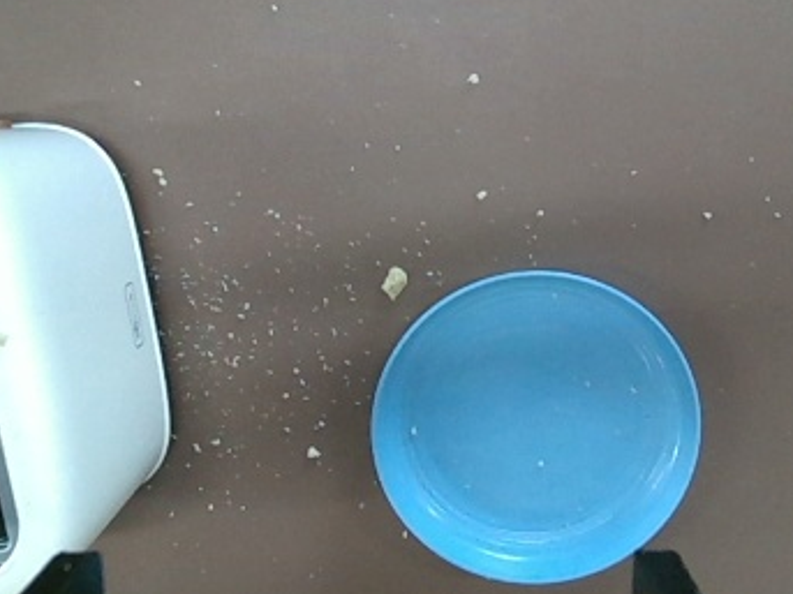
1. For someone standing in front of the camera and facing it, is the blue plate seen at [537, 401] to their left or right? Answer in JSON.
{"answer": "left"}
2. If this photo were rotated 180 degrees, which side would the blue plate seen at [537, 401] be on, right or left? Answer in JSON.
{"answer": "left"}
